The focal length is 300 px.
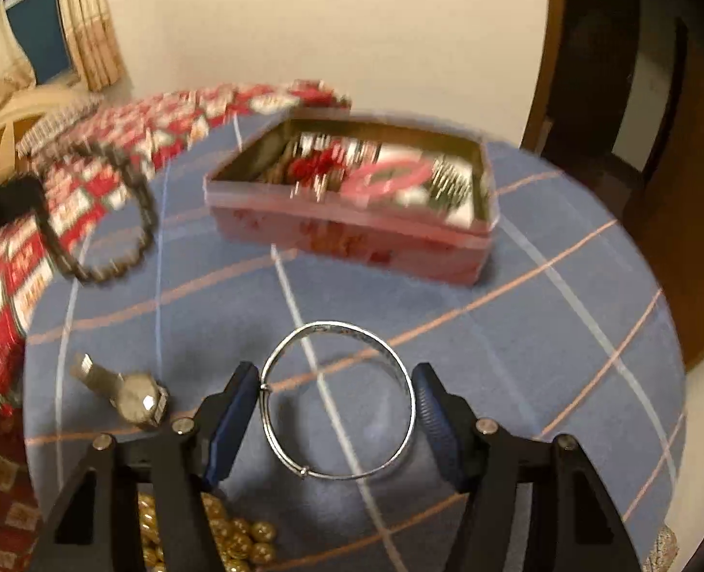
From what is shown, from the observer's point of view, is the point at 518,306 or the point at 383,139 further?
the point at 383,139

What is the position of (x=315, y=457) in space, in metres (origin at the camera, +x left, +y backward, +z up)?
(0.016, -0.118, -0.078)

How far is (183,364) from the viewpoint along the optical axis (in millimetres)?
146

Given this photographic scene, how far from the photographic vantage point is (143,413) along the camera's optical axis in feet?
0.380

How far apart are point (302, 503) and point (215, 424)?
2.63 inches

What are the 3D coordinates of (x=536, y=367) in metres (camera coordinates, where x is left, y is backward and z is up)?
(-0.107, -0.142, -0.045)

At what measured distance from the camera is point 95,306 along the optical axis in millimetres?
163

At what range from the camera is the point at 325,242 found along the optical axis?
0.185 meters

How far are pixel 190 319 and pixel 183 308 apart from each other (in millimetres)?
13

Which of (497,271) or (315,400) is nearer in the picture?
(315,400)

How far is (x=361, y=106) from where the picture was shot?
4.217 feet

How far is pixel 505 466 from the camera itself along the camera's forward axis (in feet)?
0.187

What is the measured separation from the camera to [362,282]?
0.182m

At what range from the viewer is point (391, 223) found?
159mm

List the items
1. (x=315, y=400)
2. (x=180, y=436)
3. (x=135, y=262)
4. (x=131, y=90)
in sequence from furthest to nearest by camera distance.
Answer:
(x=131, y=90), (x=315, y=400), (x=135, y=262), (x=180, y=436)

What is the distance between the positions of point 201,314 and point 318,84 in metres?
0.599

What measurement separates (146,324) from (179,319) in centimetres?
2.7

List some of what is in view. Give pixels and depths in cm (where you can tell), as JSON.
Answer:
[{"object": "open tin", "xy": [350, 238], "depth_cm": 17.6}, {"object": "wristwatch", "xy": [137, 393], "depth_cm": 12.2}, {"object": "silver bangle", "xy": [335, 325]}]
